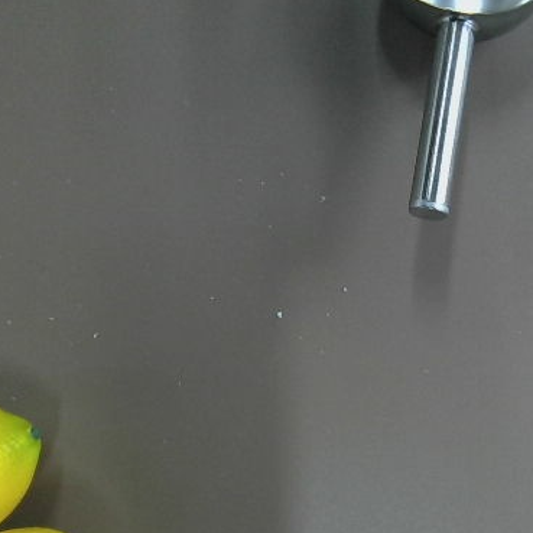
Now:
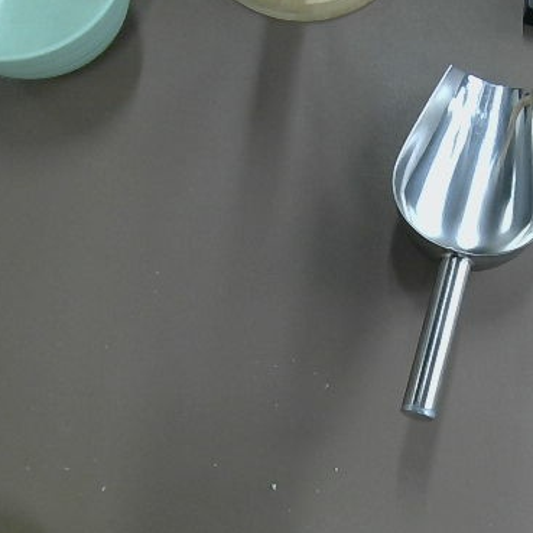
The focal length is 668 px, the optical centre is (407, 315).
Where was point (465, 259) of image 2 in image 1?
[468, 22]
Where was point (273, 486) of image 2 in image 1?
[279, 313]
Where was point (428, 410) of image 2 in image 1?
[440, 205]
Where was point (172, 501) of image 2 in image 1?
[172, 341]
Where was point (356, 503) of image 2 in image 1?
[371, 322]
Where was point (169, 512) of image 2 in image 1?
[170, 351]
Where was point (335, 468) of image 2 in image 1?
[344, 288]
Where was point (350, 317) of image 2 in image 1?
[339, 116]
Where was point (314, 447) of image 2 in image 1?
[317, 267]
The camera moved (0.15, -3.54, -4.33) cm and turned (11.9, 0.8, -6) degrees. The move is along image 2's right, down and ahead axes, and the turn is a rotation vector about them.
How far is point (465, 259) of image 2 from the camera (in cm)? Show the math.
Match in image 1: (468, 22)
Lens distortion: small
Corrected for the turn = (468, 22) rotated by (-11.9, -0.8, 6) degrees = (476, 182)
Disparity in y = 182 - 259 = -77 px
Pixels from centre = 182 - 315 = -133 px
Depth = (focal length * move down - pixels from centre * move ahead) / disparity = (668 * (-3.54) - (-133) * (-4.33)) / (-77) = (-2364.72 - 575.89) / (-77) = -2940.61 / (-77) = 38.2 cm
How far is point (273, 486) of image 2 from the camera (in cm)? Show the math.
Match in image 1: (279, 313)
Lens distortion: small
Corrected for the turn = (279, 313) rotated by (-11.9, -0.8, 6) degrees = (260, 439)
Disparity in y = 439 - 486 = -47 px
Pixels from centre = 439 - 315 = 124 px
Depth = (focal length * move down - pixels from centre * move ahead) / disparity = (668 * (-3.54) - 124 * (-4.33)) / (-47) = (-2364.72 - (-536.92)) / (-47) = -1827.8 / (-47) = 38.9 cm
